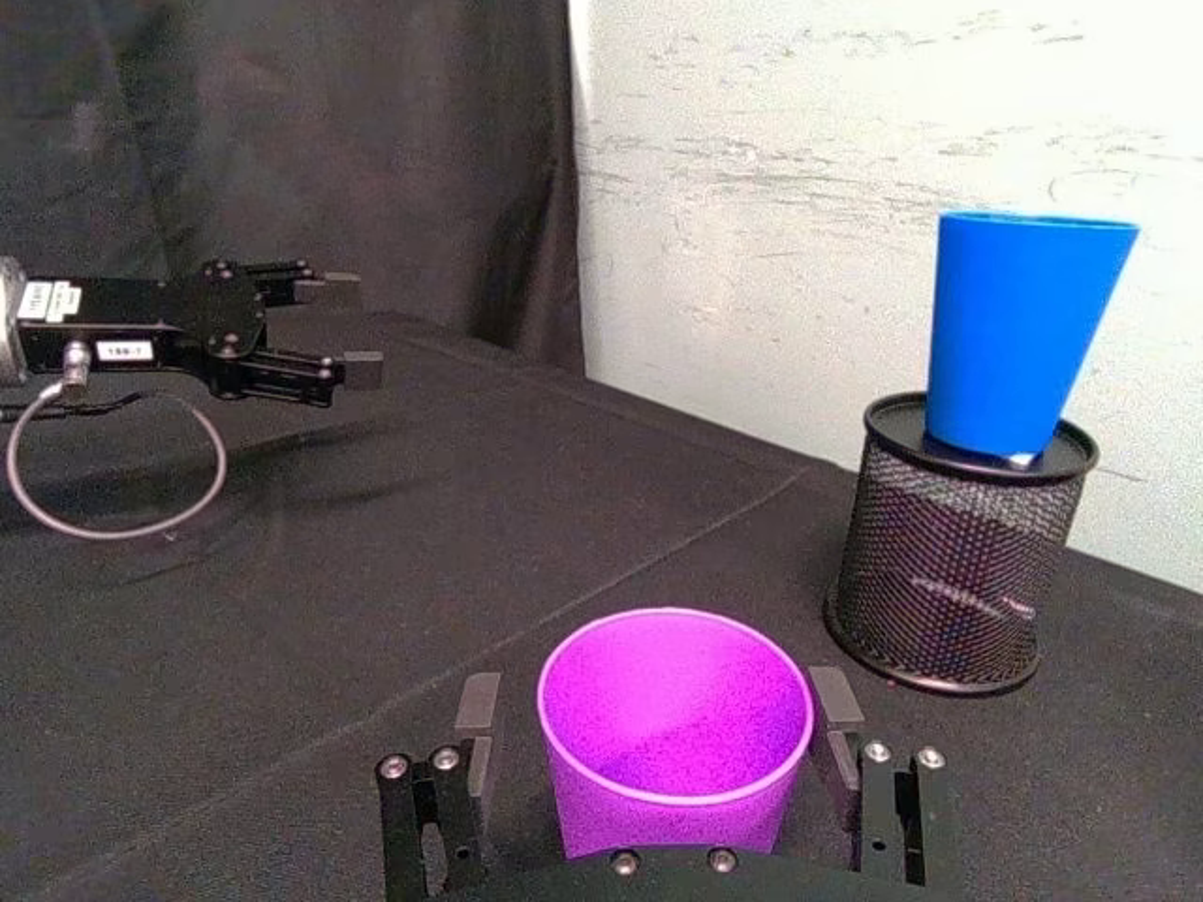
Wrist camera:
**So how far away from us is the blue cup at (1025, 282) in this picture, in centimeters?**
24.0

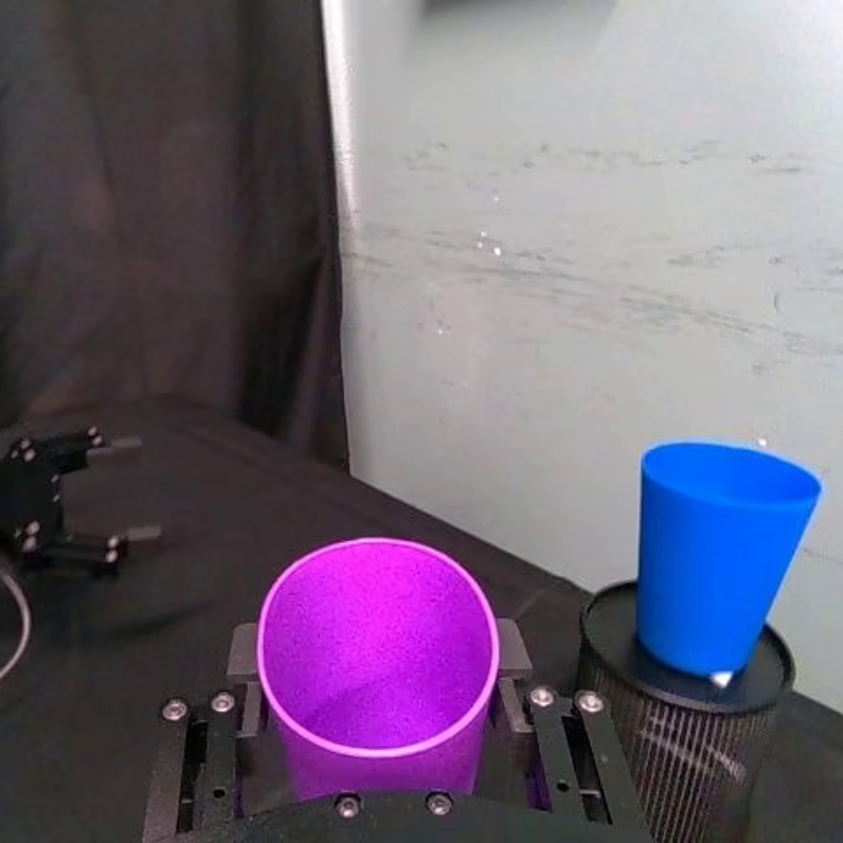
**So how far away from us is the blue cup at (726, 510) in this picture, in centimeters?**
24.6

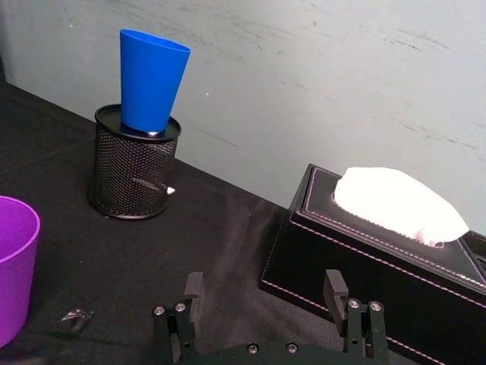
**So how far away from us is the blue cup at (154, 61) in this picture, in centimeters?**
25.2

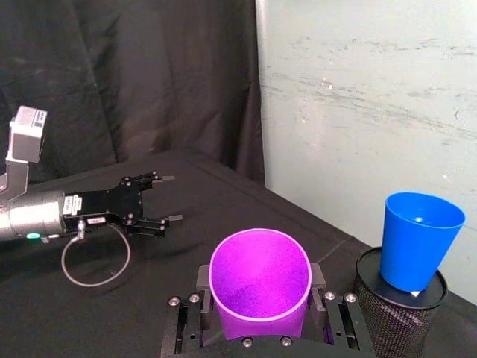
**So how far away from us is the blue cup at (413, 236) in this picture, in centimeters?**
24.9

